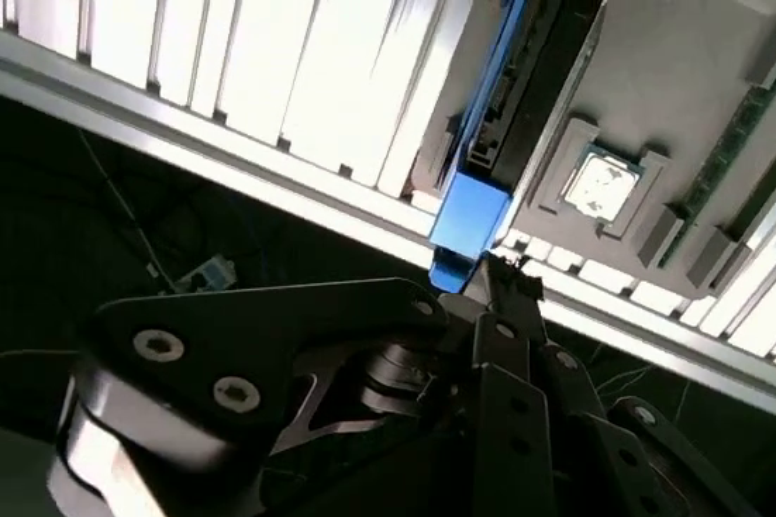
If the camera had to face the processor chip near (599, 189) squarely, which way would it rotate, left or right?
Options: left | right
right
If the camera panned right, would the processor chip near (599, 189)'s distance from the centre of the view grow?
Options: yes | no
no
